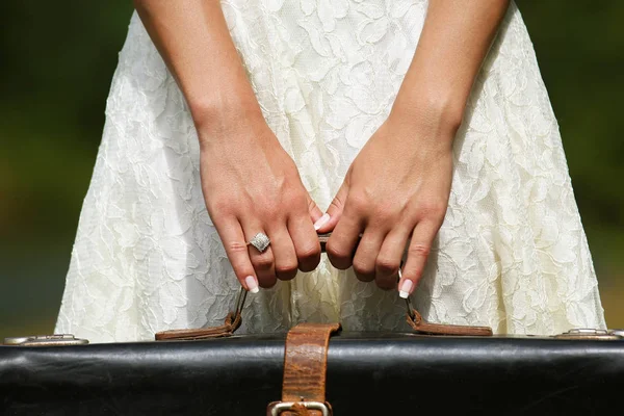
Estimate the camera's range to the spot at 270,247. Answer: ~43.8 inches.
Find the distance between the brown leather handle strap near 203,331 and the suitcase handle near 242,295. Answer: ~2.0 inches.
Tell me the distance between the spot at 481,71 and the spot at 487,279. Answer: ~6.9 inches.
